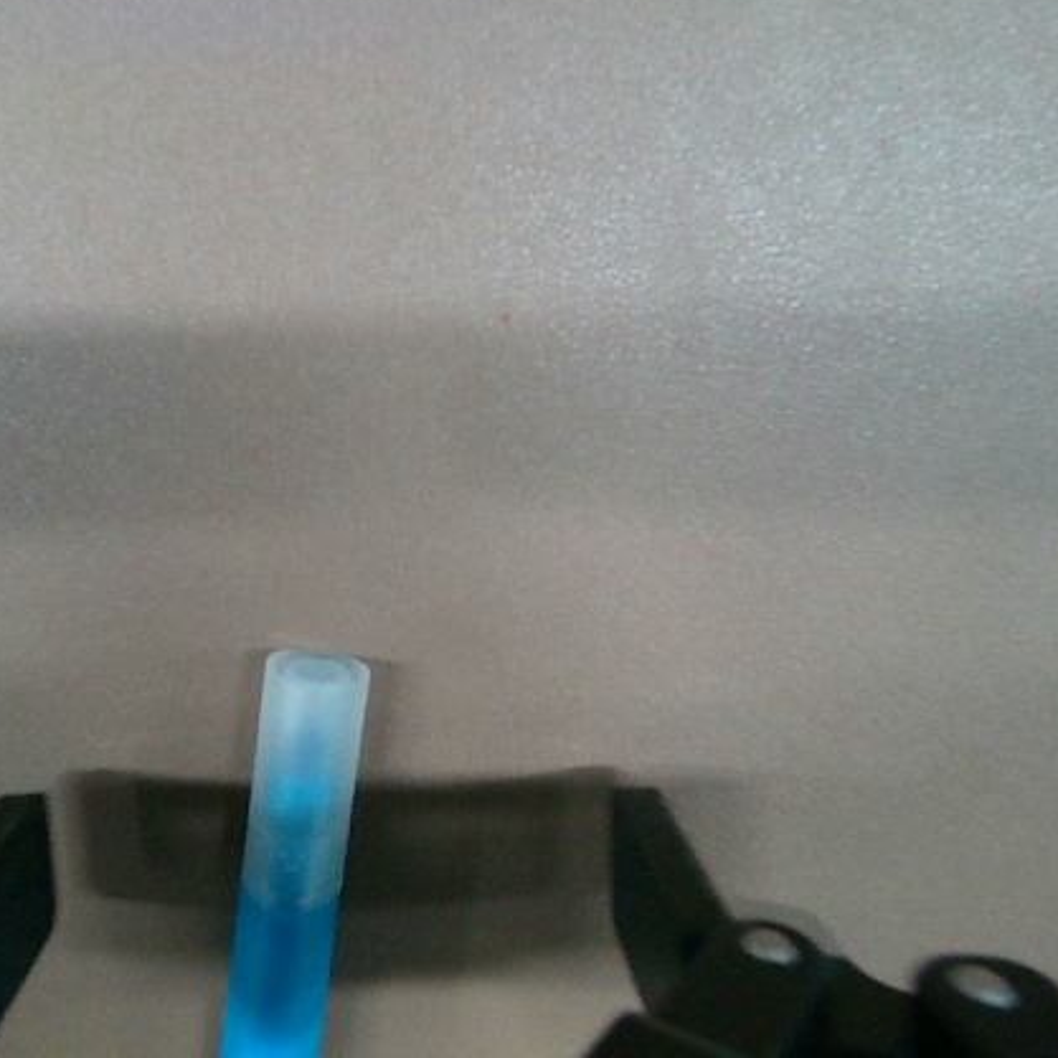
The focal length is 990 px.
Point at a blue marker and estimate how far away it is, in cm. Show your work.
Position in the image: (300, 843)
Opposite edges: (244, 851), (342, 863)
Size in pixels = √((342 - 244)² + (863 - 851)²) = 99 px
True size ≈ 1.5 cm
Depth = focal length · true size / size in pixels = 990 · 1.5 / 99 = 15.0 cm
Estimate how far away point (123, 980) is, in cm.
15.6
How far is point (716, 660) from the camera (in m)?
0.147
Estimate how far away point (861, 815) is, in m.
0.150
